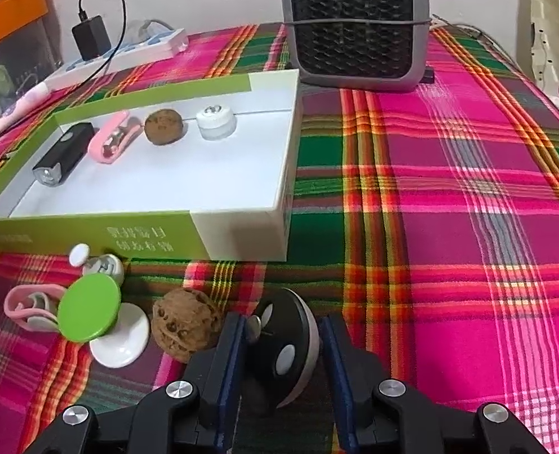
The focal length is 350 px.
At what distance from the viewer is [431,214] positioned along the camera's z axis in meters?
0.170

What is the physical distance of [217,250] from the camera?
0.160 metres

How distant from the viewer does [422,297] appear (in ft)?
0.455

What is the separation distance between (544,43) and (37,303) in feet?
2.415

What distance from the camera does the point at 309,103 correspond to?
0.264 m

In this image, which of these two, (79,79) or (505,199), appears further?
(79,79)

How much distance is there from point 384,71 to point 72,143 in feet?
0.847

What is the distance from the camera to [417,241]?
0.159m

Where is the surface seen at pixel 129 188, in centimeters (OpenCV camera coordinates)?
(-10.2, -2.7, 22.0)

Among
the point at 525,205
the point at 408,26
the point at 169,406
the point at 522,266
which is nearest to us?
the point at 169,406

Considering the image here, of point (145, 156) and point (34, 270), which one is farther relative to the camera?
point (145, 156)

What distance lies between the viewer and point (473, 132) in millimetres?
217

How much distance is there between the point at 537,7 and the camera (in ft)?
1.199

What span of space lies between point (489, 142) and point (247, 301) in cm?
19.5

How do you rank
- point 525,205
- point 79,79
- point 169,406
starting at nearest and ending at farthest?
point 169,406
point 525,205
point 79,79

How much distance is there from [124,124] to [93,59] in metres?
0.309

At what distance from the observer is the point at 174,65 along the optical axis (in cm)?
39.5

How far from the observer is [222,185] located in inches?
8.13

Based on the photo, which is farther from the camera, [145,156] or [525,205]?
[145,156]

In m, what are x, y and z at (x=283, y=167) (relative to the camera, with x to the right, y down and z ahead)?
(0.002, -0.027, 0.154)

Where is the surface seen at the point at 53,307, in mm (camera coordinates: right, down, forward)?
(-117, 41, 148)

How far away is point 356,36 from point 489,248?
18.2 cm

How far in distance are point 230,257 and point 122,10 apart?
62.1 cm
